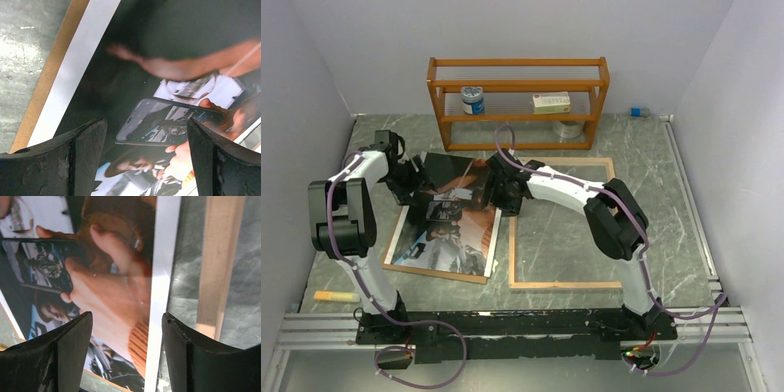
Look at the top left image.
Prompt: How far forward until the jaws are level with the board seen at (44,81) (millimetres)?
Response: 10 millimeters.

Prompt: To get my fingers lined up with the board seen at (44,81), which way and how far do I move sideways (millimetres)?
Response: Left: 74 millimeters.

